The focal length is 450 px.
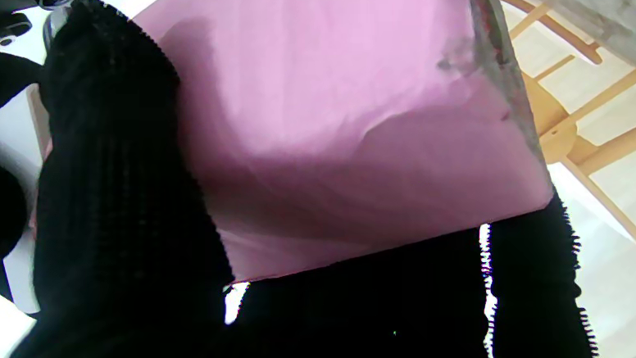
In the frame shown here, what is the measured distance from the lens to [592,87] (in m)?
0.422

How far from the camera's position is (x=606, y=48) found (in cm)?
42.6

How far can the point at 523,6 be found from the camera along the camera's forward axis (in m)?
0.495

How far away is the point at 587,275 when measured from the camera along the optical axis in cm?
35.3

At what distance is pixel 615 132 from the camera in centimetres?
39.3

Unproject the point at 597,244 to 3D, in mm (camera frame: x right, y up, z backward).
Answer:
(233, -54, -359)

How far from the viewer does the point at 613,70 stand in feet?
1.378

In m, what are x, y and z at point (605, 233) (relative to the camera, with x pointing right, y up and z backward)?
(0.240, -0.045, -0.360)

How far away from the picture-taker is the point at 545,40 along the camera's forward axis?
46.6 centimetres

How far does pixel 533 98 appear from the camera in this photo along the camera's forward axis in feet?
1.446

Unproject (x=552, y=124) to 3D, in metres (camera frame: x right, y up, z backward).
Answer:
(0.225, 0.052, -0.420)

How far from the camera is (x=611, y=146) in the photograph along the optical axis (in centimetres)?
38.9
